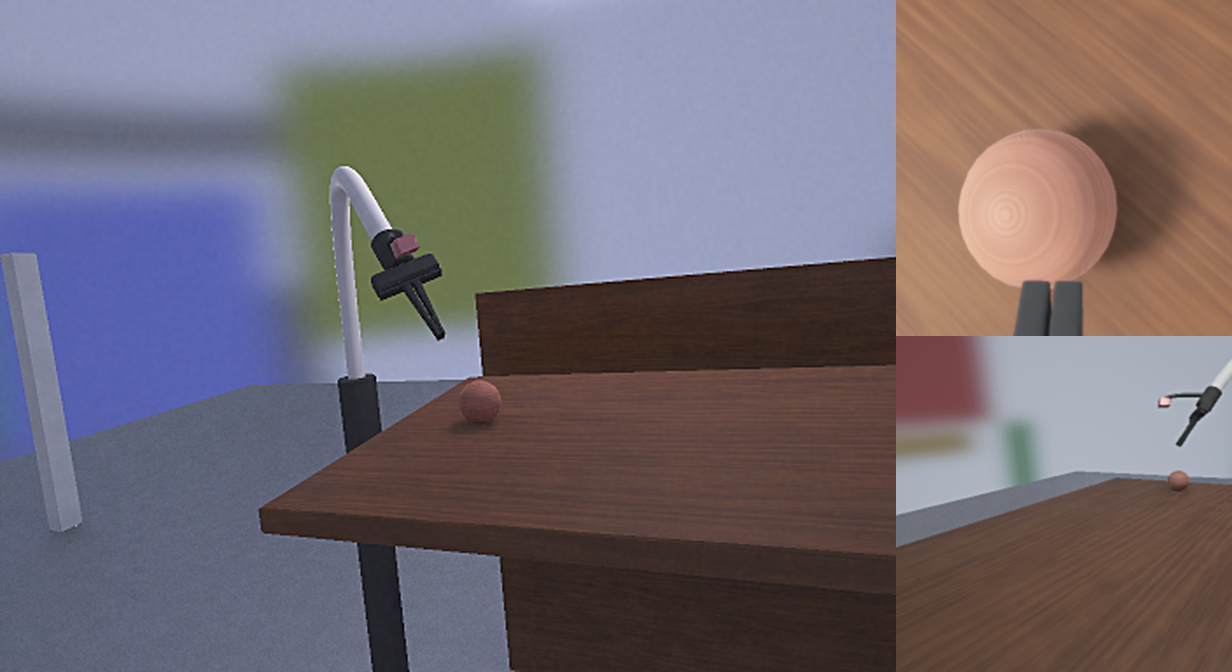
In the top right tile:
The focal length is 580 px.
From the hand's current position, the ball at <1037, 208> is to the left.
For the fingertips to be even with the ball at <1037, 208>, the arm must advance 7.7 cm.
